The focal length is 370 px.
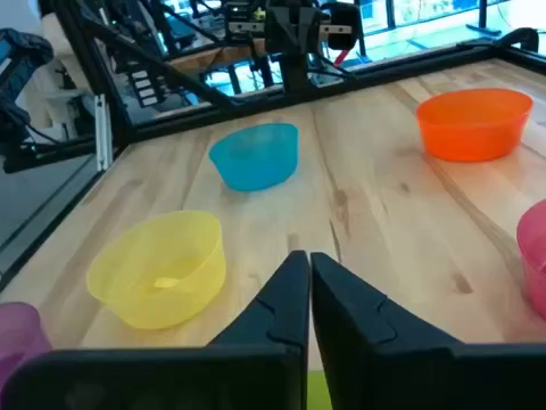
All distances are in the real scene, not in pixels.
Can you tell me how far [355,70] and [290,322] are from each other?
751 millimetres

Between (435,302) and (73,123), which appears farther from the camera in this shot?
(73,123)

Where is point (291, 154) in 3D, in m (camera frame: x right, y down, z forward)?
(0.023, -0.062, 0.451)

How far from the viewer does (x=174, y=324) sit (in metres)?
0.30

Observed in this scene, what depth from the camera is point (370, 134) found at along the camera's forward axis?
0.51 meters

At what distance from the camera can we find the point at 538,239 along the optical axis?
250mm

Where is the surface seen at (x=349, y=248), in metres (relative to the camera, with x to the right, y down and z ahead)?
(0.067, 0.038, 0.323)

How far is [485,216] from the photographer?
31.4 cm

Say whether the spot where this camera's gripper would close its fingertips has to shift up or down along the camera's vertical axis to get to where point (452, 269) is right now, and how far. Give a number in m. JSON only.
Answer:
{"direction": "down", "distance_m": 0.030}

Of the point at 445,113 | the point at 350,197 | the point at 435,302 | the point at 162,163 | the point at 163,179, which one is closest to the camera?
the point at 435,302

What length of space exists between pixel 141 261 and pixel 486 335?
0.924 feet

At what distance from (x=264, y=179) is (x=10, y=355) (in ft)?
0.96

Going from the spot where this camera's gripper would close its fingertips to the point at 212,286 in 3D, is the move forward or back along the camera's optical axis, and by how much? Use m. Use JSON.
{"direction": "forward", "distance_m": 0.196}

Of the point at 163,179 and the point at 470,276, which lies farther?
the point at 163,179

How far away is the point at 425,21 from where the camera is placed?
465.4cm

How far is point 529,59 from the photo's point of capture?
586 millimetres

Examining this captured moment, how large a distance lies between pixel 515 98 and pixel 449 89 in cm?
20.3

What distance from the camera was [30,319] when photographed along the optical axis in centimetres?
29.6

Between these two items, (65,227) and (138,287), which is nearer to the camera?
(138,287)

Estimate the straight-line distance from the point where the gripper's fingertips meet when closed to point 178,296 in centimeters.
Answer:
19.9

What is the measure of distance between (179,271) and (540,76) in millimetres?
589

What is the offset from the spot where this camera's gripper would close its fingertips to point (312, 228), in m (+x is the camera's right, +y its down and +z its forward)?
(0.025, 0.004, 0.254)

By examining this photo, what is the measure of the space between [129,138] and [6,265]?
0.37 m

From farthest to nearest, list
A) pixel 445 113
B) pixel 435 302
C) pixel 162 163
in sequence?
pixel 162 163
pixel 445 113
pixel 435 302

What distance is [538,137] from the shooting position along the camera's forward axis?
402 mm

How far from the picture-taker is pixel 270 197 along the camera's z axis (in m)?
0.43

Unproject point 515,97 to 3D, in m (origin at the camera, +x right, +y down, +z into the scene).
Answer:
(0.269, -0.119, 0.399)
